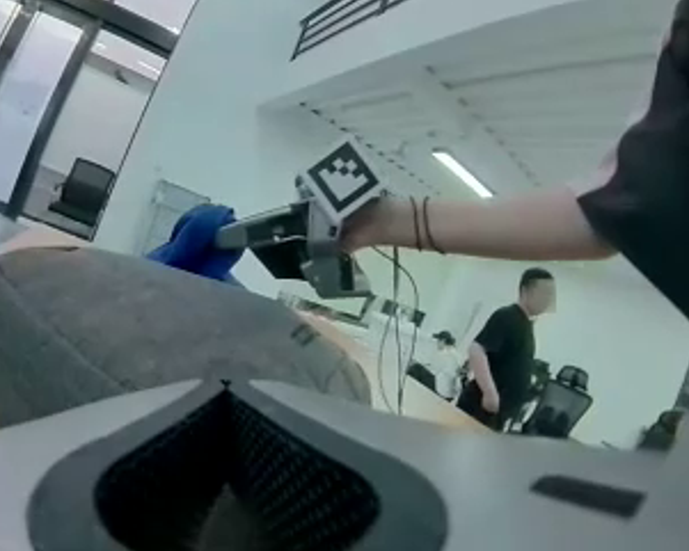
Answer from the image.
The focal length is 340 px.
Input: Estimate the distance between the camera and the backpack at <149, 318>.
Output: Around 0.19 m
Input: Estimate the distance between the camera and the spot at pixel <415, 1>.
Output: Around 2.16 m
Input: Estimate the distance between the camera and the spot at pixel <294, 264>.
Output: Around 0.40 m
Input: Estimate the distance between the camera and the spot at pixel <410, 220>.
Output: Around 0.36 m
